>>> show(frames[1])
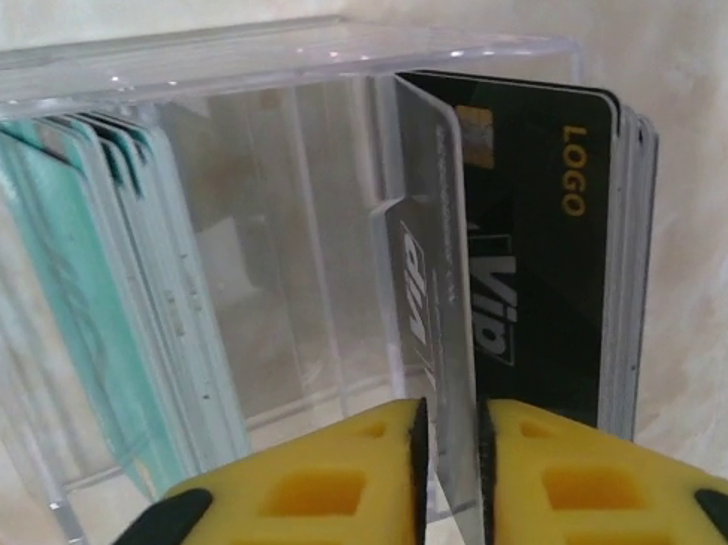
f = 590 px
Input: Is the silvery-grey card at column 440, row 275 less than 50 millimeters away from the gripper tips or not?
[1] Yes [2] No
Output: [1] Yes
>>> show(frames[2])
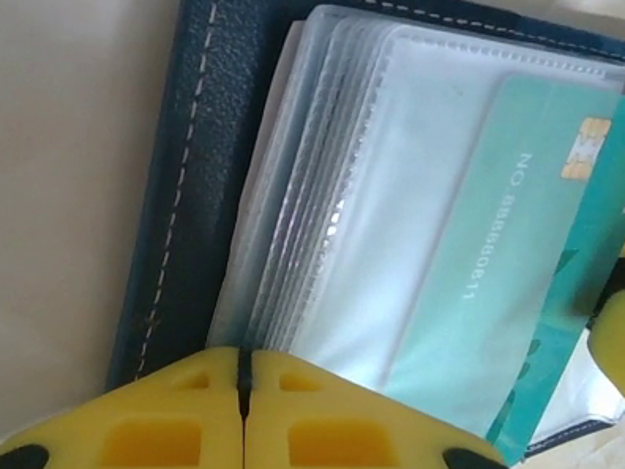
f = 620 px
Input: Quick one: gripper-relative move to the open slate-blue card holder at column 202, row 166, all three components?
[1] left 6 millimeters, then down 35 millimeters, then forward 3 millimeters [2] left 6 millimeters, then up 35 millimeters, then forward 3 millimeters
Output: [2] left 6 millimeters, then up 35 millimeters, then forward 3 millimeters
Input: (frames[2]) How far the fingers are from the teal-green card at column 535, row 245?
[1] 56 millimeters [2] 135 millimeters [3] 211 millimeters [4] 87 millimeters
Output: [1] 56 millimeters
